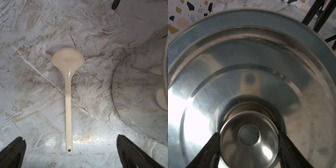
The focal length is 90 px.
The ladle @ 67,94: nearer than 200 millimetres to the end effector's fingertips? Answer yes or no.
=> Yes
